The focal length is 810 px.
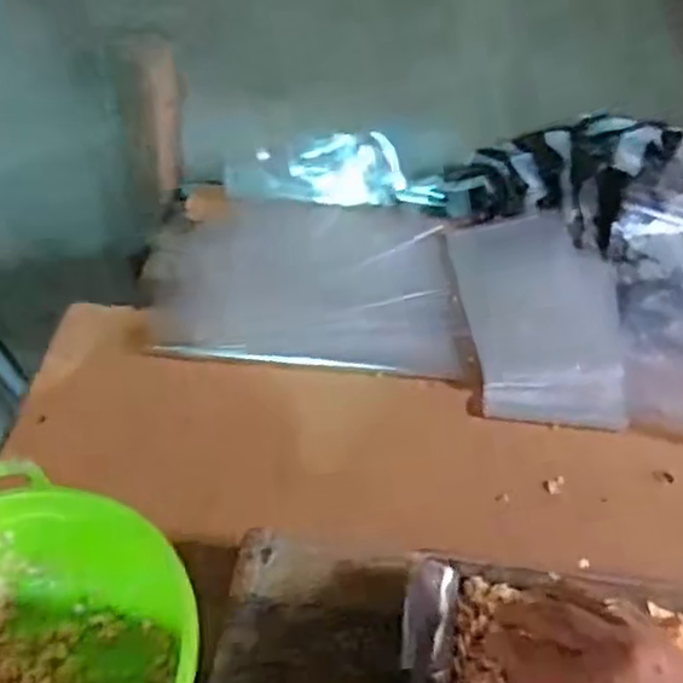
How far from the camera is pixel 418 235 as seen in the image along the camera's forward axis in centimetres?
78.7

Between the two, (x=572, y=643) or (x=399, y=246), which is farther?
(x=399, y=246)

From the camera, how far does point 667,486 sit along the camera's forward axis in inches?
24.04

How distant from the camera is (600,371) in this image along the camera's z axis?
65.0cm

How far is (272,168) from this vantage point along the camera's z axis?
32.33 inches

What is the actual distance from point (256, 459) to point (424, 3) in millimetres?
408

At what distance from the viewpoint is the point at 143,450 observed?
626 millimetres

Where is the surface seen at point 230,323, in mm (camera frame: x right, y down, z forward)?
(-98, -16, 713)

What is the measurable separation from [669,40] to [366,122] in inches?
10.82

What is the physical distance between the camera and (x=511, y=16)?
681mm

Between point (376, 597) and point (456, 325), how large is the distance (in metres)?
0.28

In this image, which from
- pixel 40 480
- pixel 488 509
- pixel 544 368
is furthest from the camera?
pixel 544 368

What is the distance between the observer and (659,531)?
1.923 ft

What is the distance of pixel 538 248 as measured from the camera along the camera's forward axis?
777 millimetres

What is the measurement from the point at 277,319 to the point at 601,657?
1.395 ft

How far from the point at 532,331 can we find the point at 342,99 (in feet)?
0.93

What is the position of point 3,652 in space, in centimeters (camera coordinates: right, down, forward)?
(-21.7, 19.9, 52.0)

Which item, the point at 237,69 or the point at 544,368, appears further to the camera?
the point at 237,69

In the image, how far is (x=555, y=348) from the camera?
0.68 m

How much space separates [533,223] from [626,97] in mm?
143

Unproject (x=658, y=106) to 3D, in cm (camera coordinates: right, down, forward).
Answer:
(28.5, -21.1, 72.2)

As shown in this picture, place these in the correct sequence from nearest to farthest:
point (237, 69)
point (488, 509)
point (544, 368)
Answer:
1. point (488, 509)
2. point (544, 368)
3. point (237, 69)

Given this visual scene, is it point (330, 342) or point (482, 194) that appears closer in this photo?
point (330, 342)
